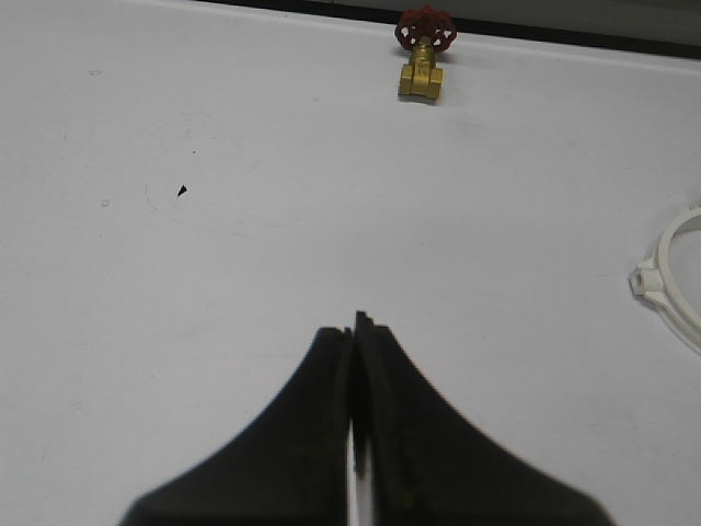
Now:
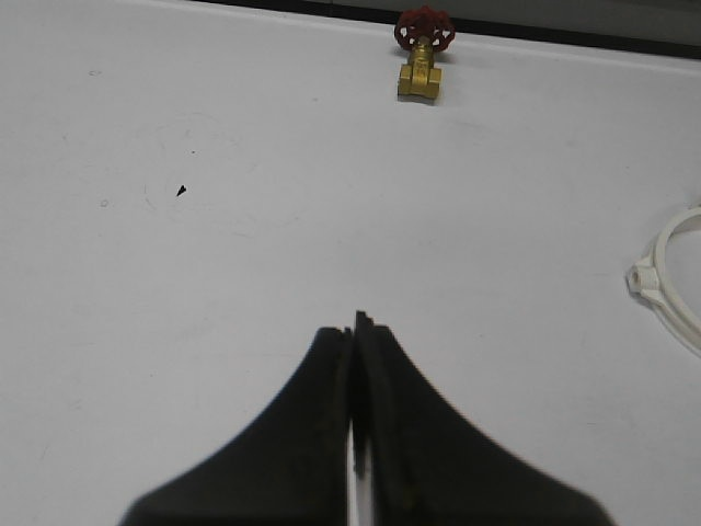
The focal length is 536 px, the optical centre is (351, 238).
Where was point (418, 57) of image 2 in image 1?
[420, 57]
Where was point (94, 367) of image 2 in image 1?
[94, 367]
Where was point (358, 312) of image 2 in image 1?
[358, 312]
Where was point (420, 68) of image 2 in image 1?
[421, 68]
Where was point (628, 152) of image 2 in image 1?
[630, 153]
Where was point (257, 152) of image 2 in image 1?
[258, 152]
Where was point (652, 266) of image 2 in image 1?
[655, 268]
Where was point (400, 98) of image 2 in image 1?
[401, 98]
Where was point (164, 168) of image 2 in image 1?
[165, 167]
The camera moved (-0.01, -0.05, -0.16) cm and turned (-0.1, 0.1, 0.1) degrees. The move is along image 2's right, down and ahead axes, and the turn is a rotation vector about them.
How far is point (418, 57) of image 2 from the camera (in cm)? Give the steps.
Same point in image 1: (420, 57)
Lens distortion: small
Corrected for the turn = (420, 57) rotated by (0.1, -0.1, -0.1) degrees = (419, 56)
Shift in x = 419 - 418 = 1 px, too small to triangulate
Estimated depth ≈ 43.7 cm
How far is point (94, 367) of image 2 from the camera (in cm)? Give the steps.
Same point in image 1: (94, 367)
Lens distortion: small
Corrected for the turn = (94, 367) rotated by (0.1, -0.1, -0.1) degrees = (93, 367)
Shift in x = 93 - 94 = -1 px, too small to triangulate
Estimated depth ≈ 30.4 cm
